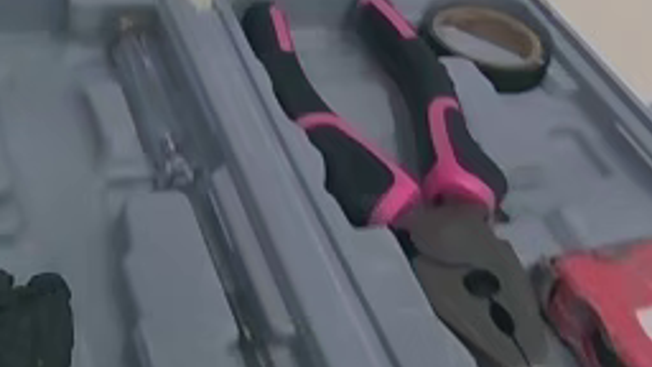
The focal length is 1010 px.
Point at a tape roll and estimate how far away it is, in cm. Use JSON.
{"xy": [495, 39], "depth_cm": 33.5}
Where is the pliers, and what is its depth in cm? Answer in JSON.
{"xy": [472, 276], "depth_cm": 23.8}
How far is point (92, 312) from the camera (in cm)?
20.6
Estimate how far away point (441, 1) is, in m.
0.340
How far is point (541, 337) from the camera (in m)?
0.225
